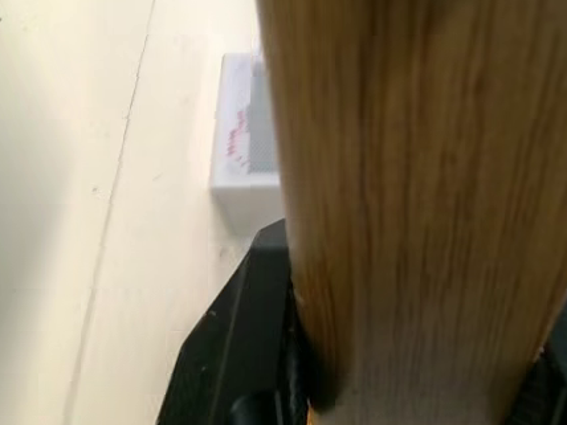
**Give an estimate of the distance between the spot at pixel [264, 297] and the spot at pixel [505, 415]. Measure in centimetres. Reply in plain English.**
Between the spot at pixel [264, 297] and the spot at pixel [505, 415], the distance is 4 cm.

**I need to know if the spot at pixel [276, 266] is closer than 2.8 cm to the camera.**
No.

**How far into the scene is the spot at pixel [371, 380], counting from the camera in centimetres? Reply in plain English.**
The z-distance from the camera to the spot at pixel [371, 380] is 7 cm.

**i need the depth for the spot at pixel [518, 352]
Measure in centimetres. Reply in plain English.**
The spot at pixel [518, 352] has a depth from the camera of 6 cm.

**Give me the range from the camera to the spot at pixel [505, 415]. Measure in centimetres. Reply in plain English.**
The z-distance from the camera to the spot at pixel [505, 415] is 7 cm.

